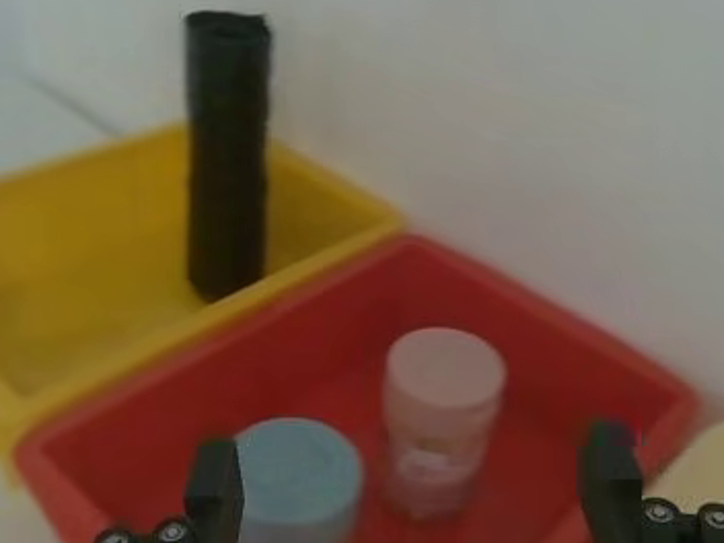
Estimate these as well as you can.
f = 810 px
Along the optical axis, the point at 262,247 is offset behind the point at 667,142 by 12.2 cm.
Along the camera's viewing axis, the point at 307,9 is 45.6 cm out.
The distance between the lens and the point at 167,247 is 51.8 cm.
Along the camera's viewing axis, the point at 722,309 is 34.8 cm out.
The range from the camera to the point at 319,91 is 47.4 cm.
